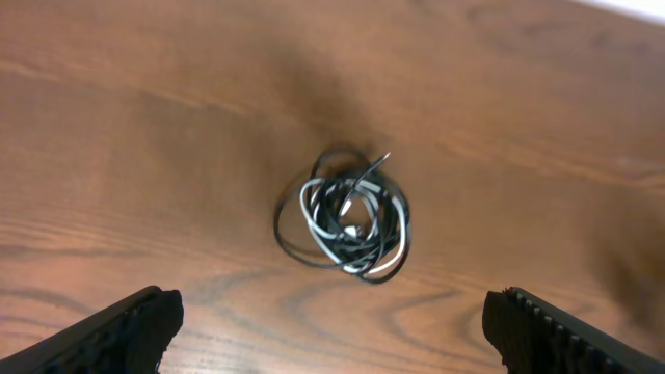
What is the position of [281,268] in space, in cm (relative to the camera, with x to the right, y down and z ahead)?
(-6.1, 9.2, 38.3)

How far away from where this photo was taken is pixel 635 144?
528 millimetres

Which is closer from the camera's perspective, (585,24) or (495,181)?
(495,181)

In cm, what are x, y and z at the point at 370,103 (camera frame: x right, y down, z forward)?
(4.8, -11.4, 45.8)

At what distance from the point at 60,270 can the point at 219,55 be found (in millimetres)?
303

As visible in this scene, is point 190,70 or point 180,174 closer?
point 180,174

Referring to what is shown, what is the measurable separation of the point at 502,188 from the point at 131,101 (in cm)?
48.9

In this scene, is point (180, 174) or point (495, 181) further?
point (495, 181)

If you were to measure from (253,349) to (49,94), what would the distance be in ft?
1.215

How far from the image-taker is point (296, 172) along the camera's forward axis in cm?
41.4

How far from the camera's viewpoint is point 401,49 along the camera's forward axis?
0.491 meters

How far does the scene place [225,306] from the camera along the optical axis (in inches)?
14.25

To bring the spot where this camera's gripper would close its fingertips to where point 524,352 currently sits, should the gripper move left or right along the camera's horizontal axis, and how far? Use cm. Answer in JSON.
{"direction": "right", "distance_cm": 4.6}

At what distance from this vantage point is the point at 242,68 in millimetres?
437

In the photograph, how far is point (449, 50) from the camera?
507 millimetres

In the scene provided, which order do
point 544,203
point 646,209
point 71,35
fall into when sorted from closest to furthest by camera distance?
point 71,35
point 544,203
point 646,209

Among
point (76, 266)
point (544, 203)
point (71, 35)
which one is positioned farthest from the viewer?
point (544, 203)

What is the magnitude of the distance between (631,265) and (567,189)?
0.135m

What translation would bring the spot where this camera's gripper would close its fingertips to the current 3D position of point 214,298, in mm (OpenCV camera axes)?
(-129, 86, 267)

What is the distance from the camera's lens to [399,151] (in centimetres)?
44.8

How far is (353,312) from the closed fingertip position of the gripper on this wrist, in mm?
311

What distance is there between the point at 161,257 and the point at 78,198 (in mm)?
110

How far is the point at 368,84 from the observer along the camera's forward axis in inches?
18.32

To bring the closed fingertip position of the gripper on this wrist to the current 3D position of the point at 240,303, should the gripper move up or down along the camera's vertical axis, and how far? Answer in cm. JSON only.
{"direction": "down", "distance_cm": 9.3}

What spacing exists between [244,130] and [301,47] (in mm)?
146

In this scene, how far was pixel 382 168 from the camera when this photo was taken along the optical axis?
1.435ft

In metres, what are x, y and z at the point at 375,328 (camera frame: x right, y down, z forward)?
(0.046, 0.162, 0.385)
